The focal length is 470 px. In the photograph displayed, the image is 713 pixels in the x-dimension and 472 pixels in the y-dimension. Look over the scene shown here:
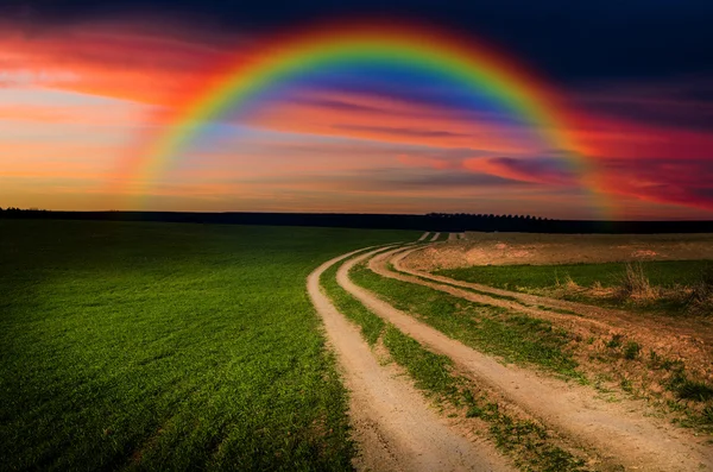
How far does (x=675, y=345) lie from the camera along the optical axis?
16078 mm

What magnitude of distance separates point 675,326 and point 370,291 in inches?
744

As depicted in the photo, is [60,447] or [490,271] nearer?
[60,447]

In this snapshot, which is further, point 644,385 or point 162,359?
point 162,359

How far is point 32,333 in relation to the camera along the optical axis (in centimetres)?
2445

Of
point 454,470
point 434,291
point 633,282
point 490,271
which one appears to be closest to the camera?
point 454,470

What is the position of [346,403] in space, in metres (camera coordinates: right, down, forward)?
(-0.29, 4.85, 13.59)

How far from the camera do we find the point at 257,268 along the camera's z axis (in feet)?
171

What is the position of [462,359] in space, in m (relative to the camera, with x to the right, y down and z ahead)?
(3.94, 4.58, 17.38)

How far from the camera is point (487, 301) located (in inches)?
1067

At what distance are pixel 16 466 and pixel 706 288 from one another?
28.8m

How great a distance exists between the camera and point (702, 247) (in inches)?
1900

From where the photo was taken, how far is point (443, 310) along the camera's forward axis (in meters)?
26.1

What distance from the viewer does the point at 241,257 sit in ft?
209

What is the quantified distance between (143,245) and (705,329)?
7470cm

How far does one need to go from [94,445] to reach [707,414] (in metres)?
15.4

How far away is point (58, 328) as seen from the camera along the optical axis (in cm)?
2544

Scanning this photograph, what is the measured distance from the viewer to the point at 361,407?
43.6ft

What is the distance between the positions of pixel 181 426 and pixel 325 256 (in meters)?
51.9

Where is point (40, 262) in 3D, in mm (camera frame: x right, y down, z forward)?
(-35716, 2960, 53094)

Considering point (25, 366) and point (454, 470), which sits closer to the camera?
point (454, 470)

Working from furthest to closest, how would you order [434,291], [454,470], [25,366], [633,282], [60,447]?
[434,291] > [633,282] > [25,366] > [60,447] > [454,470]

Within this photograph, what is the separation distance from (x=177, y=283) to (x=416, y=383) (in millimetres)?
32165
